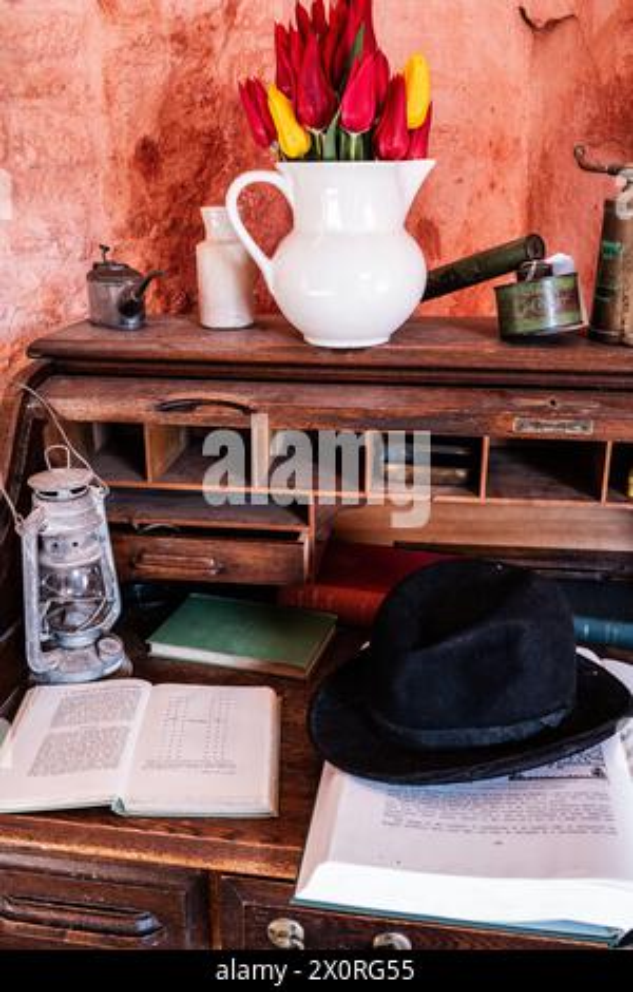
<question>Which lies at the greater depth: the desk drawer at (344, 931) or the rusty metal canister at (539, 309)?</question>
<answer>The rusty metal canister</answer>
<question>Measure the straight-line distance from the desk drawer at (344, 931) to the green hardcover book at (243, 636). Measure in cm. No need to be exact. Write numbers in words.</question>
<answer>Forty-three centimetres</answer>
<question>Which has the larger depth value, the open book page at (205, 754) or the green hardcover book at (243, 636)?</question>
<answer>The green hardcover book</answer>
<question>depth of the white ceramic pitcher
Measure in cm. No need to be exact. Write numbers in words.</question>
<answer>One hundred fifty-two centimetres</answer>
